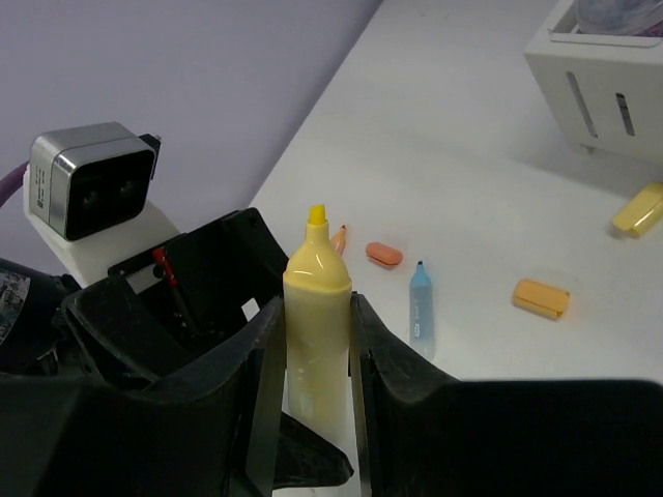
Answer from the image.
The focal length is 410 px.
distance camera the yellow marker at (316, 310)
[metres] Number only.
0.136
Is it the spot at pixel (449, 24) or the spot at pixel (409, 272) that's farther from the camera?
spot at pixel (449, 24)
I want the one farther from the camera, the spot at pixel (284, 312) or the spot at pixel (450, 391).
spot at pixel (284, 312)
